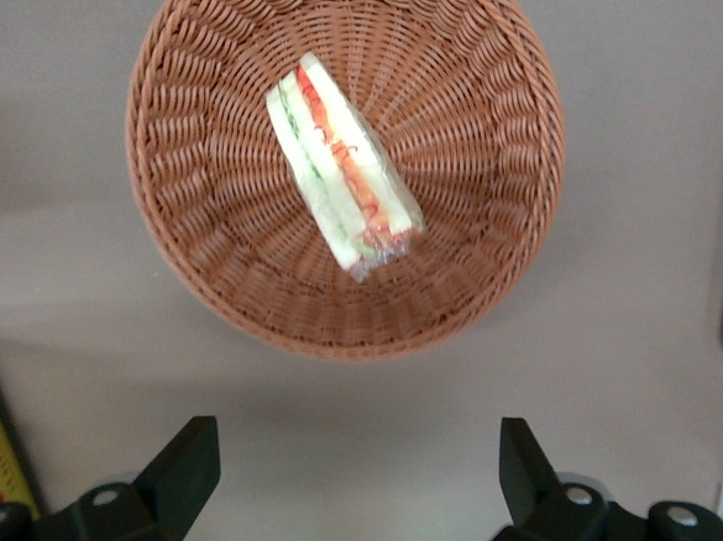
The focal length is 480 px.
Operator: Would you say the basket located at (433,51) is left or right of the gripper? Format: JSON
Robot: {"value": "right"}
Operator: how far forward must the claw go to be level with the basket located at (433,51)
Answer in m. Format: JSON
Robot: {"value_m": 0.202}
